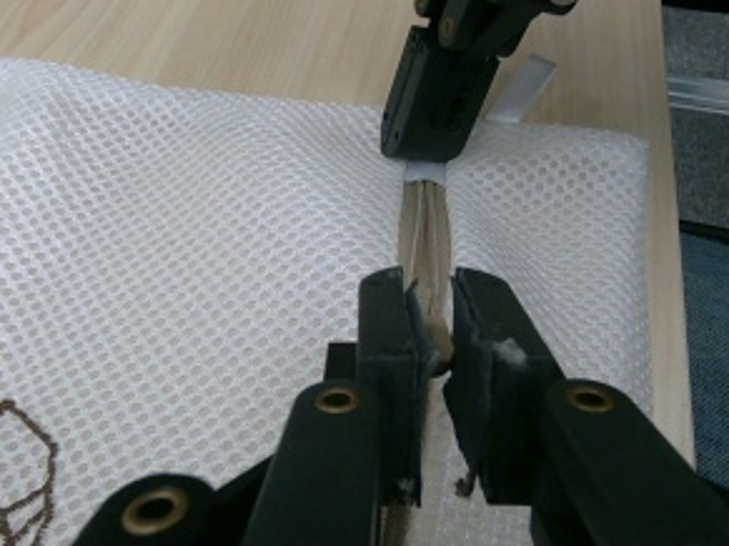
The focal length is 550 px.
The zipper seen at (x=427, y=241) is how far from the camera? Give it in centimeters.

16.2 cm

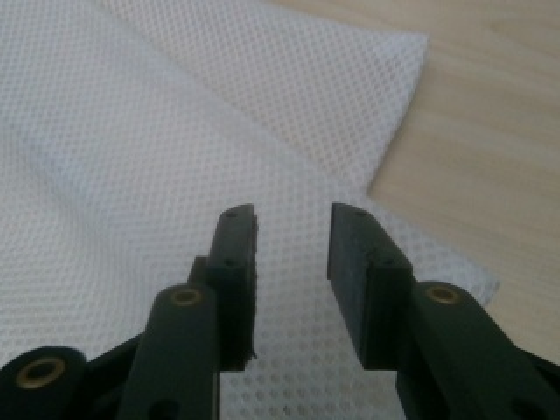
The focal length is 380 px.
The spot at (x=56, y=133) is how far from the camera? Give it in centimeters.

19.3 cm

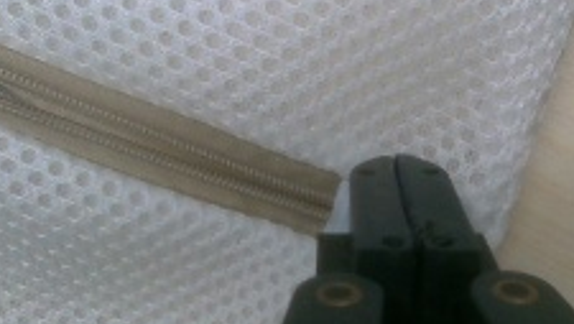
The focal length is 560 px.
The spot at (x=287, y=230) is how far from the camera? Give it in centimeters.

10.3 cm

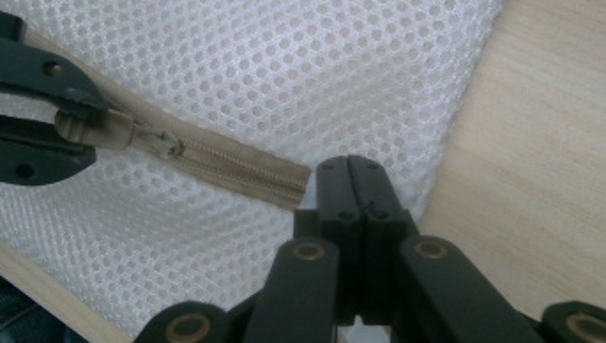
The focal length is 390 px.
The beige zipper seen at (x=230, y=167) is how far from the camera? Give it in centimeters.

11.8 cm

